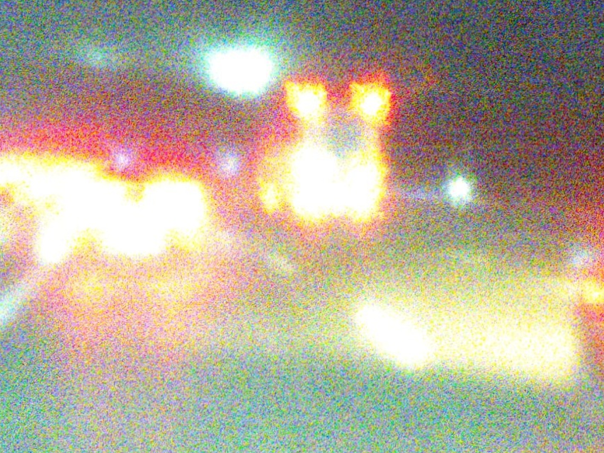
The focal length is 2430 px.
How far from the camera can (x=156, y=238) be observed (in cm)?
3544

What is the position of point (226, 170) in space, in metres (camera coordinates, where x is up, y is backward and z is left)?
(0.82, -35.52, 1.10)

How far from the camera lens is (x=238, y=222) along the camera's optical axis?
3567 centimetres

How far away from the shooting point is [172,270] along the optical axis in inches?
1398

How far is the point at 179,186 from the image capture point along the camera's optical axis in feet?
117

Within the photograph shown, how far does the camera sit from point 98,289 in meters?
35.4

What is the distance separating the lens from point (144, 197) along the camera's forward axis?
1398 inches

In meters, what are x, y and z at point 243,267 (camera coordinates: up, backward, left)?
(-0.60, -35.69, 0.86)

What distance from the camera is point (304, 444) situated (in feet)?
42.9

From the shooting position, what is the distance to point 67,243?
116 ft

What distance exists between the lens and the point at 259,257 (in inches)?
1405

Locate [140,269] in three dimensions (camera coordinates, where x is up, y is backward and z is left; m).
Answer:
(-0.63, -35.55, 2.37)
